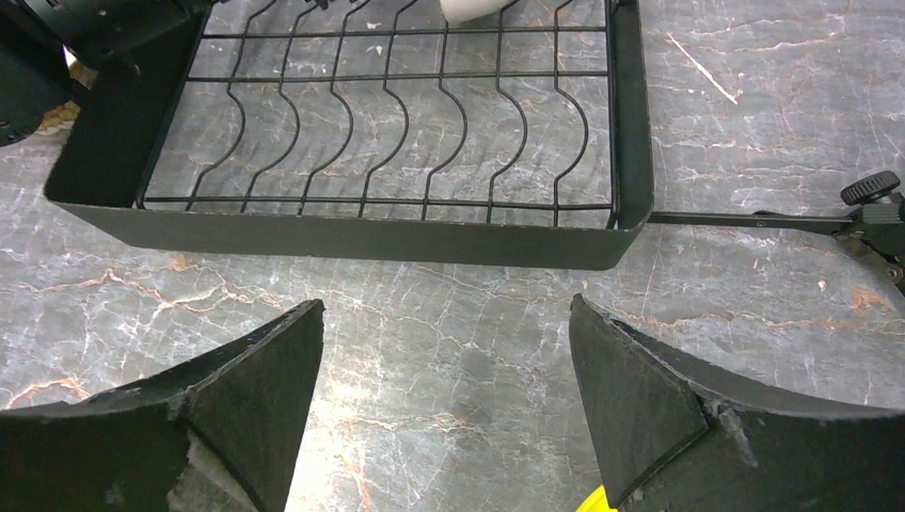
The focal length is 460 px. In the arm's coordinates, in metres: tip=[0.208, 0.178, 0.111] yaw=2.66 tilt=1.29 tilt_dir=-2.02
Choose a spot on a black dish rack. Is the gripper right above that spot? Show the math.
Black dish rack: pixel (328, 85)
Where the gripper would land: (467, 364)
Offset right in the image ≈ -0.095 m
Offset up in the image ≈ 0.194 m
Image right, in the arm's axes = (cos(yaw), sin(yaw)) = (cos(2.66), sin(2.66)) = (-0.886, 0.463)
Image up, in the arm's axes = (-sin(yaw), cos(yaw)) = (-0.463, -0.886)
Move = offset right × image right + offset up × image up = -0.095 × (-0.886, 0.463) + 0.194 × (-0.463, -0.886) = (-0.006, -0.216) m
Target = tip + move = (0.208, 0.178) + (-0.006, -0.216) = (0.202, -0.038) m
Length of the move = √((-0.006)² + (-0.216)²) = 0.216 m
Lined up (within 0.02 m)? 0.216 ≥ 0.02, so no
